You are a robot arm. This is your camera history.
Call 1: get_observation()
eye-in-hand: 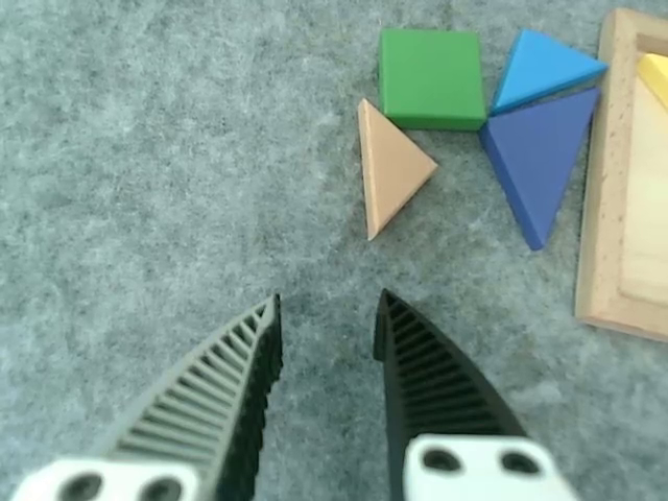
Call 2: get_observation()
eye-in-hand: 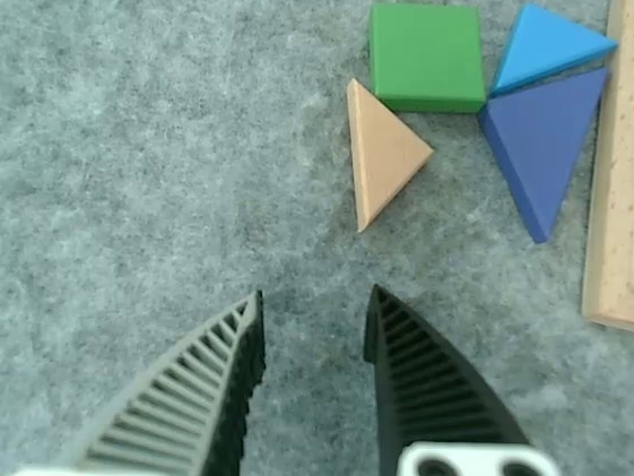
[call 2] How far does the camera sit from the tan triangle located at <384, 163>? About 0.152 m.
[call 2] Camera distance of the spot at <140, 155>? Depth: 0.156 m.
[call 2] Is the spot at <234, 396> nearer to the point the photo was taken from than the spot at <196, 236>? yes
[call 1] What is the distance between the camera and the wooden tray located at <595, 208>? The camera is 0.161 m from the wooden tray located at <595, 208>.
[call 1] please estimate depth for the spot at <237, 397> About 0.091 m from the camera.
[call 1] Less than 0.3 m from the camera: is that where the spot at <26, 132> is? yes
